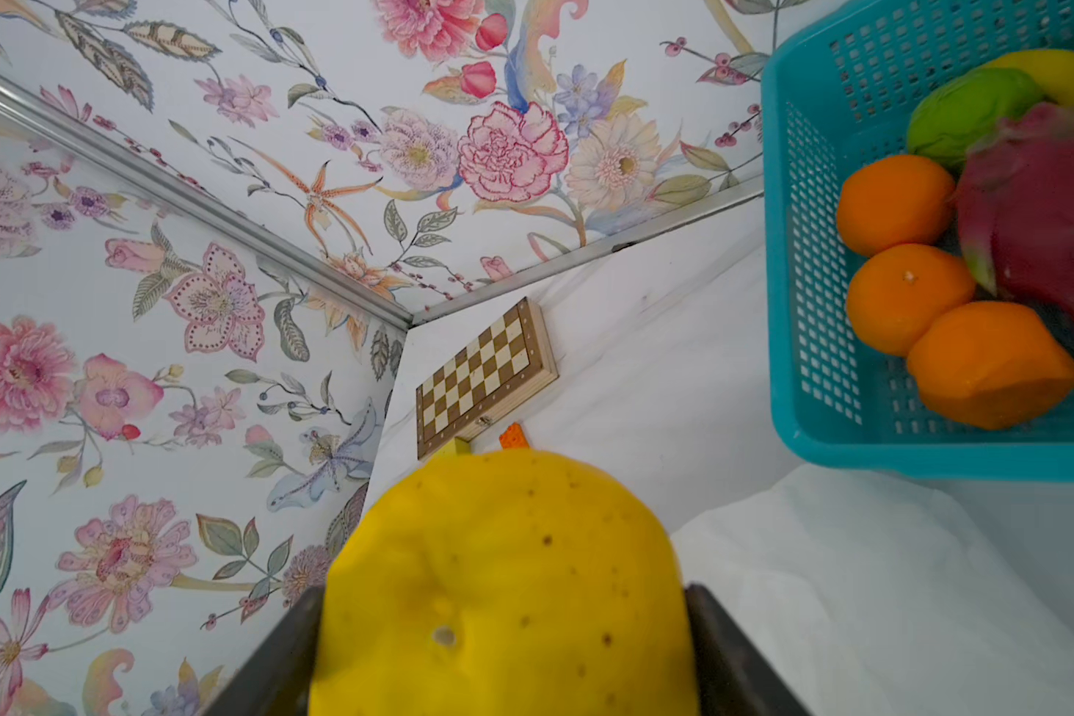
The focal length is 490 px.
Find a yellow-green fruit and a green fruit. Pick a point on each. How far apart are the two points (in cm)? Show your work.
Yellow-green fruit: at (505, 674), depth ≈ 6.5 cm
Green fruit: at (955, 117), depth ≈ 34.8 cm
Gap across the image ≈ 37.2 cm
Depth gap = 34.8 − 6.5 = 28.3 cm
Total distance = √(gap across the image² + depth gap²) = √(37.2² + 28.3²) = 46.7 cm
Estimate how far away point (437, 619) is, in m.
0.072
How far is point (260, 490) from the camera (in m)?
0.772
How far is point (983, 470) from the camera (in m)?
0.240
